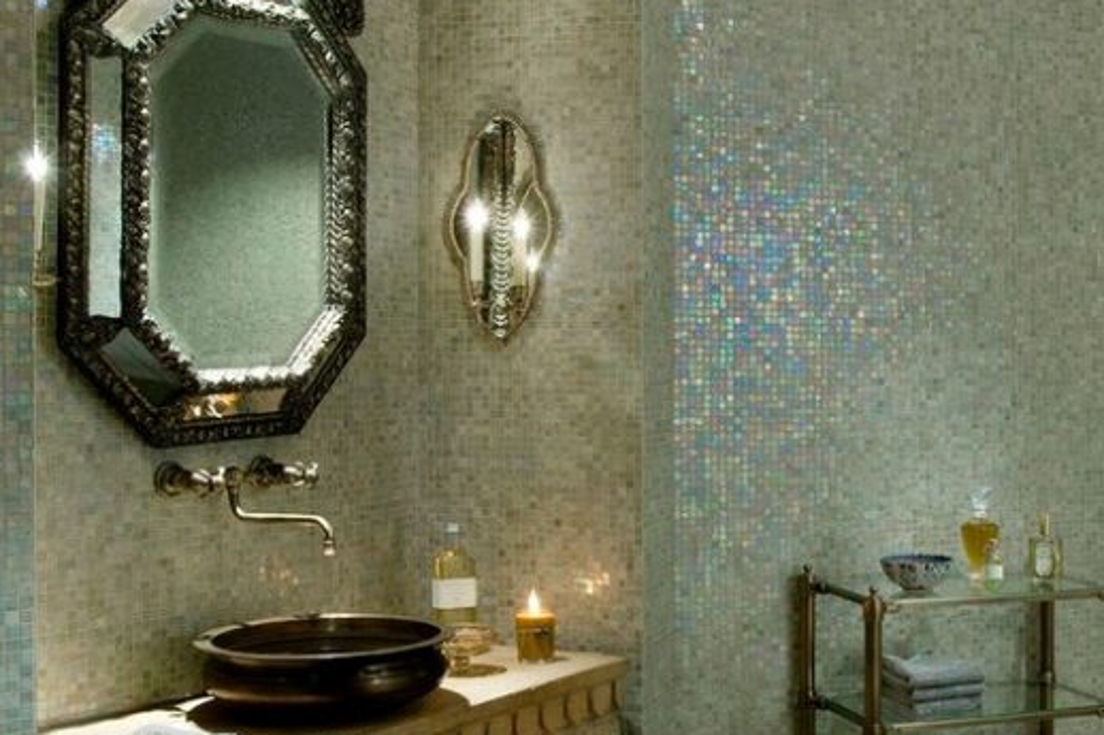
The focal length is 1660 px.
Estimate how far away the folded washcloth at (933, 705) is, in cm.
378.3
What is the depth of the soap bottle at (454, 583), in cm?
345.7
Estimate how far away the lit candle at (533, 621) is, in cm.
342.6
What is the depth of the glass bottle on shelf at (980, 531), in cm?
389.3
